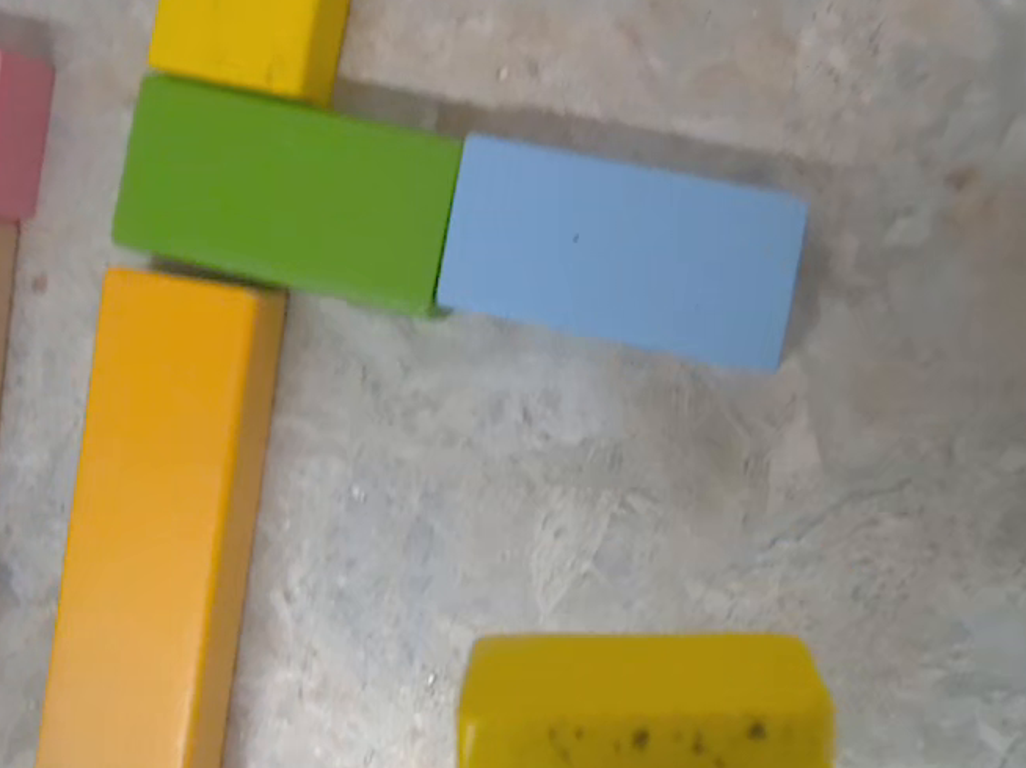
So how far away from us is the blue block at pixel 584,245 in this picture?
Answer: 18.4 cm
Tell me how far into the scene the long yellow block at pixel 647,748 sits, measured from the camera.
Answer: 8.0 cm
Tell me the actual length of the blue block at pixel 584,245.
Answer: 6.1 cm
